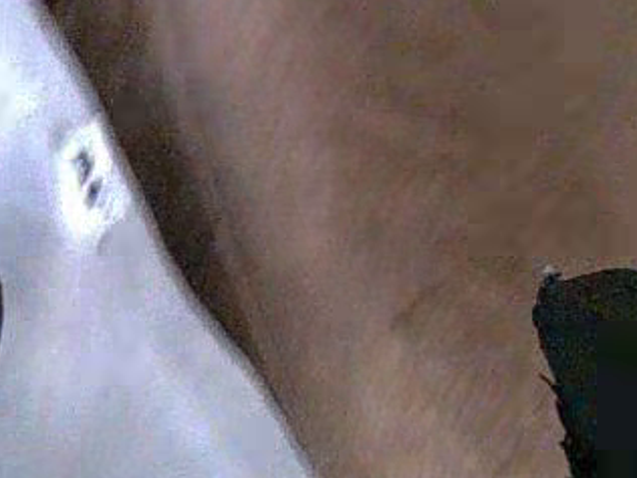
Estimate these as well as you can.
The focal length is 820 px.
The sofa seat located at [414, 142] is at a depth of 24 centimetres.
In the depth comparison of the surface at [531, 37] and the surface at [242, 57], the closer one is the surface at [242, 57].
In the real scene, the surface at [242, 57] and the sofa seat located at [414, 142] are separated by 6 centimetres, point to point.
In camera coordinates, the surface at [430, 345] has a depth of 23 centimetres.
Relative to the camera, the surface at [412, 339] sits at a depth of 23 centimetres.
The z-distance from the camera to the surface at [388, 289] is 23 centimetres.
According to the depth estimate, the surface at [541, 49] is 28 centimetres from the camera.
